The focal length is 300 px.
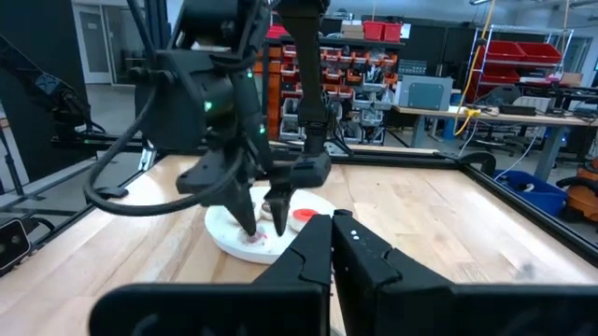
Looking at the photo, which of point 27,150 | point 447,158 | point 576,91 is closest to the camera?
point 447,158

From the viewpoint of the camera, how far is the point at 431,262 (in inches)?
15.19

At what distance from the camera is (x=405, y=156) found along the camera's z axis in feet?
2.538

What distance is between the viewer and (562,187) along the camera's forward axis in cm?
220.7

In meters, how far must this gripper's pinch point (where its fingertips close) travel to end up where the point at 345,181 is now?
0.527

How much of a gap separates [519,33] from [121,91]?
16.653 feet

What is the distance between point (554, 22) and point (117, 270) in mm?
4853

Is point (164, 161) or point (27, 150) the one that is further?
point (27, 150)

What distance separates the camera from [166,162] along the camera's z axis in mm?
674

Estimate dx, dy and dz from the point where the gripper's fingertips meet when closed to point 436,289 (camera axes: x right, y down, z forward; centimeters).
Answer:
(0.7, -0.3, -7.0)

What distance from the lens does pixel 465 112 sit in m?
2.013

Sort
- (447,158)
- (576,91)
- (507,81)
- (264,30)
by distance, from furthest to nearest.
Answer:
1. (507,81)
2. (576,91)
3. (447,158)
4. (264,30)

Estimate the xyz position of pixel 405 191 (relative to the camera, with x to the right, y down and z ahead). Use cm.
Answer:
(20.8, 4.5, 60.0)

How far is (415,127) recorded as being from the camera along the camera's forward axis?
2361 millimetres

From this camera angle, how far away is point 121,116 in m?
3.262

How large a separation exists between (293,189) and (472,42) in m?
3.970

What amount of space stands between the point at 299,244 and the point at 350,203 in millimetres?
466

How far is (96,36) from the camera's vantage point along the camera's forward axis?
3748mm

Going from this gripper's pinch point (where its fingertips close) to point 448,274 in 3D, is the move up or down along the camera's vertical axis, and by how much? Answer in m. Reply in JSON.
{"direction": "down", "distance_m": 0.110}

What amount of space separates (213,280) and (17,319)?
0.565 feet

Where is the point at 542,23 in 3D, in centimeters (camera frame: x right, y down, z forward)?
(285.2, -171.4, 352.5)

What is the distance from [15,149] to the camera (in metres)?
1.905

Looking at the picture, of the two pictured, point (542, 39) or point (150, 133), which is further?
point (542, 39)

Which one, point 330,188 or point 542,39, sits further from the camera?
point 542,39

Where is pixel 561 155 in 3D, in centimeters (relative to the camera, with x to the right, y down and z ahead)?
(271.2, -14.5, 311.0)

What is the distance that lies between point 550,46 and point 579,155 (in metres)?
1.266

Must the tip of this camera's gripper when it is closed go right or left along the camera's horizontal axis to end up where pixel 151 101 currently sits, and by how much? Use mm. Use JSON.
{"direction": "left", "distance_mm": 124}
